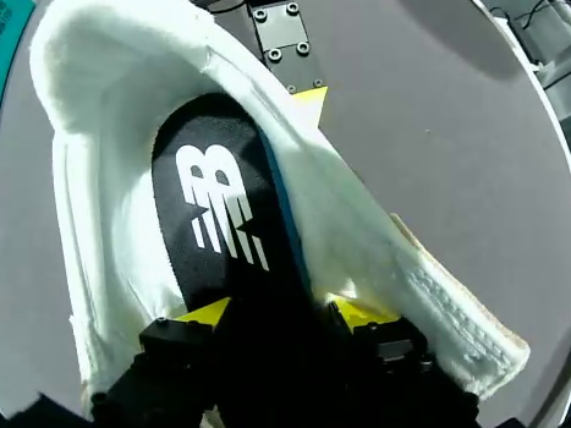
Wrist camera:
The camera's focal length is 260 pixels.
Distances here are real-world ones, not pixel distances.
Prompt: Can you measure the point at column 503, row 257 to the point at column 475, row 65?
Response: Straight line: 169 mm.

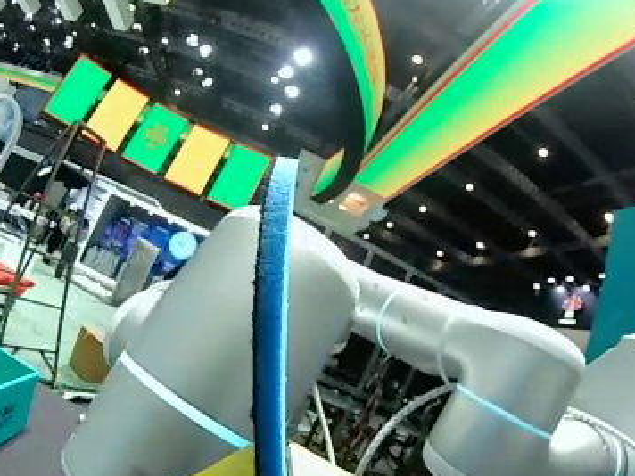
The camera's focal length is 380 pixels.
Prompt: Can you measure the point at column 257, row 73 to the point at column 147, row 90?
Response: Straight line: 2559 mm.

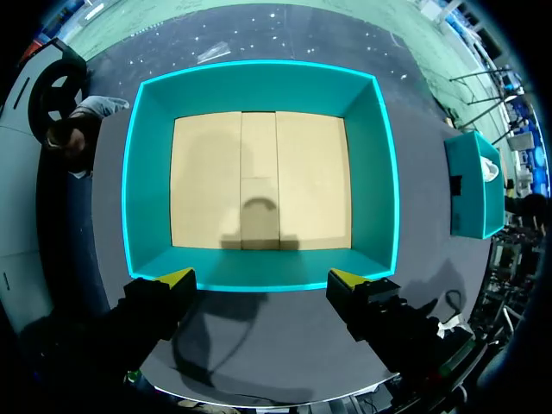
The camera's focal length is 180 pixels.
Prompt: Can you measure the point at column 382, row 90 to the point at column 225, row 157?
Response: Straight line: 428 mm.

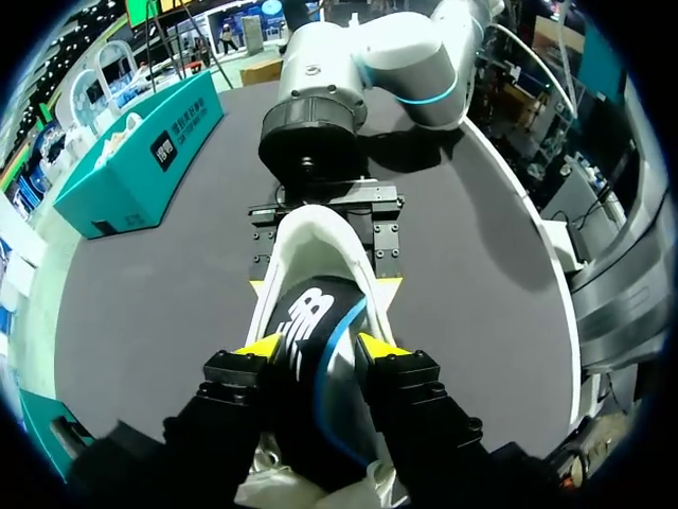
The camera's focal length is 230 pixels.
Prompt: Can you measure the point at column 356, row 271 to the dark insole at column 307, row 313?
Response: Straight line: 35 mm.

